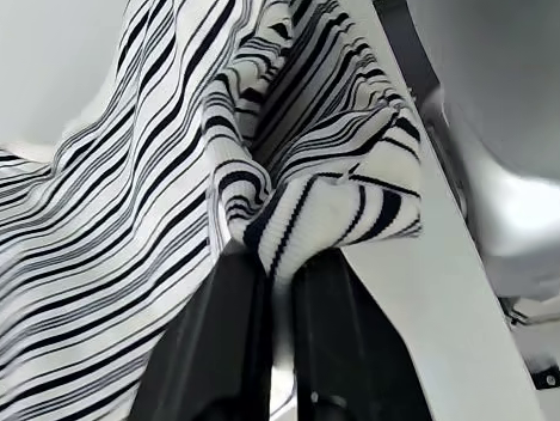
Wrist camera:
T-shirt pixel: <303, 218>
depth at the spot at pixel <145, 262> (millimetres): 187
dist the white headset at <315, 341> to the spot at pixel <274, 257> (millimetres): Not in frame.
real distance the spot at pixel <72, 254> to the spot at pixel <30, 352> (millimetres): 53
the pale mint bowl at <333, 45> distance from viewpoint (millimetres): Pale mint bowl not found.
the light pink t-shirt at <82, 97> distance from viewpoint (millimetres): Can't see any light pink t-shirt.
